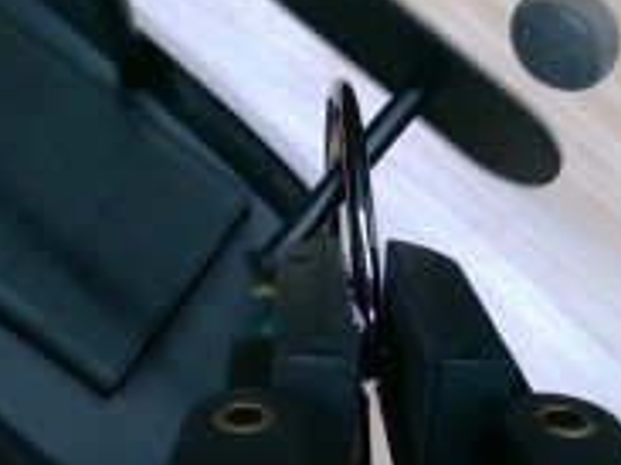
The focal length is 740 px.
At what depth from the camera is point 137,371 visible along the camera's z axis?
0.287 meters

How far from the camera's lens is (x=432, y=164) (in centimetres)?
31.5

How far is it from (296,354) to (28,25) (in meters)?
0.268

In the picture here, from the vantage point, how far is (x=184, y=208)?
279mm

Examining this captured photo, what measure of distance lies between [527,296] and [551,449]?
25.2 centimetres

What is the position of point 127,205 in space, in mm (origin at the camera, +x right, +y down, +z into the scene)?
(-69, -10, 277)

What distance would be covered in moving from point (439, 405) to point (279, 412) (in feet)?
0.059

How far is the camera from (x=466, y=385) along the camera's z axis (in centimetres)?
7.7

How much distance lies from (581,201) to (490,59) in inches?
2.88

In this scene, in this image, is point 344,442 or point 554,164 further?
point 554,164

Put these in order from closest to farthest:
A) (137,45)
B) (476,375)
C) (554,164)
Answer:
(476,375)
(554,164)
(137,45)

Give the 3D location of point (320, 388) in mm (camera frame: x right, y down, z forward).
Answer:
(1, 17, 78)

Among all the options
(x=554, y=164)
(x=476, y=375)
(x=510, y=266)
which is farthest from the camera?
(x=510, y=266)

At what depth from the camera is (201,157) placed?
11.21 inches

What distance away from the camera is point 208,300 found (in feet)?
0.964

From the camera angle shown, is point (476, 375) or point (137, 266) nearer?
point (476, 375)

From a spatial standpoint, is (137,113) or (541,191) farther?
(541,191)

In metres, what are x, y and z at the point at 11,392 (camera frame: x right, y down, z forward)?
(-0.116, 0.062, 0.281)

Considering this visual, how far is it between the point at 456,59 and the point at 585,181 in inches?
9.06

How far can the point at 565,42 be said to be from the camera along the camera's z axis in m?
0.330

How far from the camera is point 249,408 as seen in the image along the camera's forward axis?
7.3 cm

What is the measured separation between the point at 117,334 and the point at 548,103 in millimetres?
205

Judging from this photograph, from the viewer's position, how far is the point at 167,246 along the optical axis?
0.275 m
